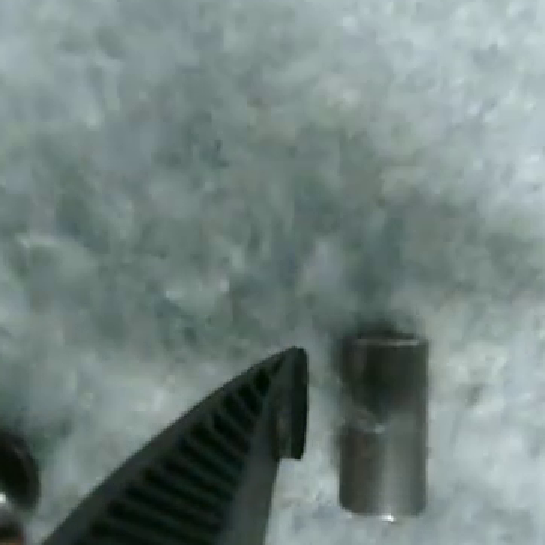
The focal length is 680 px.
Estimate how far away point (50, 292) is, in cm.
14.0
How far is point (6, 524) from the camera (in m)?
0.13
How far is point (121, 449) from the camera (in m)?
0.14
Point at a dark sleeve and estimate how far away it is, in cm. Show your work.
Pixel: (383, 422)
Edge pixels: (342, 423), (427, 425)
Size in pixels = sqrt((427 - 342)^2 + (425 - 423)^2) = 85 px
True size: about 1.7 cm
Depth = focal length * true size / size in pixels = 680 * 1.7 / 85 = 13.6 cm
